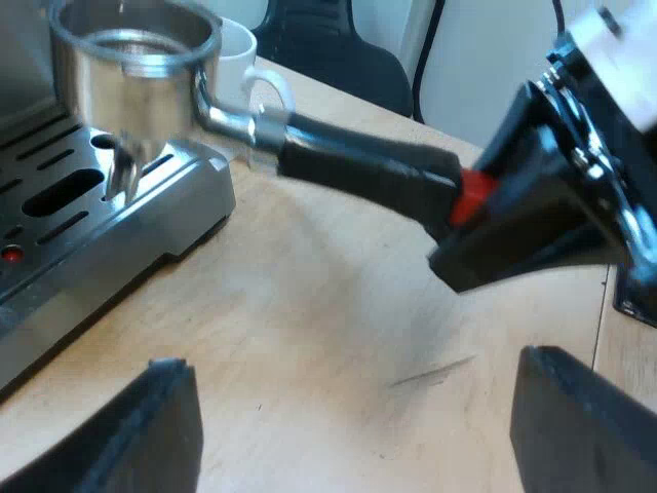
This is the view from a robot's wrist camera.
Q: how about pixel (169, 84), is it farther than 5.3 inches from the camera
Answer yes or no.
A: Yes
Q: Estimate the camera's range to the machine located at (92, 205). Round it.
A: 14 inches
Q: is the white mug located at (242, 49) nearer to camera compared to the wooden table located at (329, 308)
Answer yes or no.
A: No
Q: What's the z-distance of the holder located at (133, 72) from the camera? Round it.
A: 8 inches
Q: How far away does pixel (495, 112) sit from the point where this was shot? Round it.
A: 53 inches
